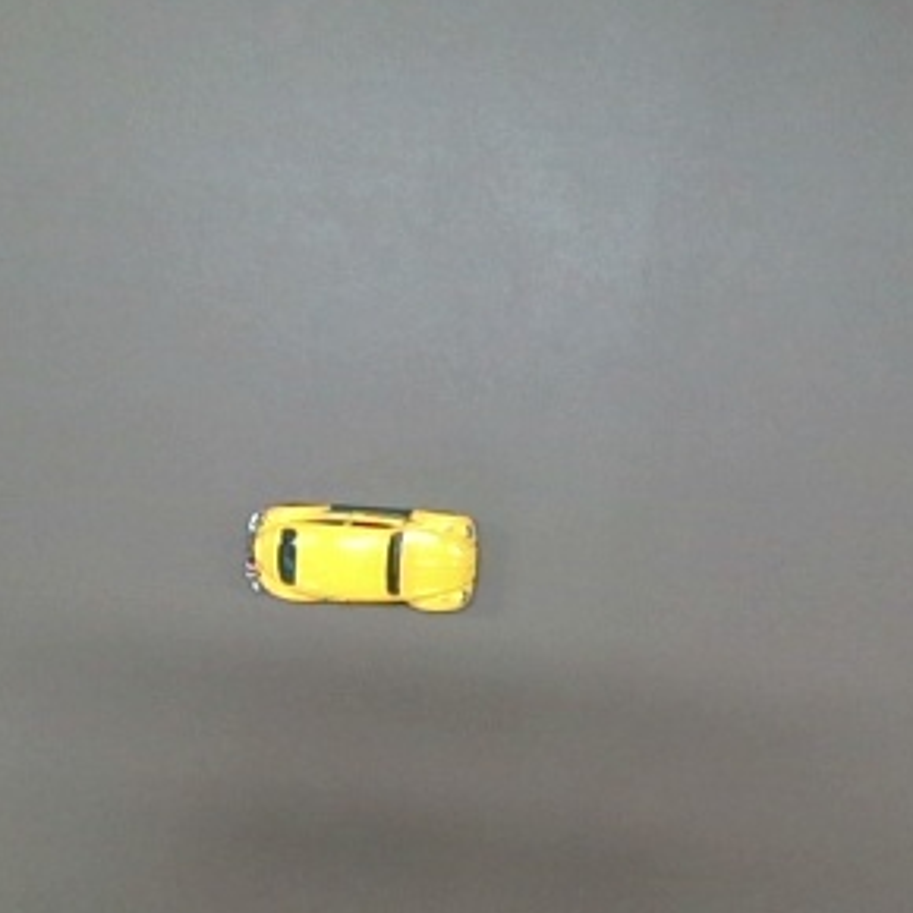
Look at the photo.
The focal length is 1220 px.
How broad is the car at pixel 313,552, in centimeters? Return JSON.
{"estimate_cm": 4.4}
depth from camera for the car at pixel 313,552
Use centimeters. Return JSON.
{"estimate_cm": 56.3}
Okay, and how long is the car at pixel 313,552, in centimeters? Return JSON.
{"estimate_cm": 10.7}
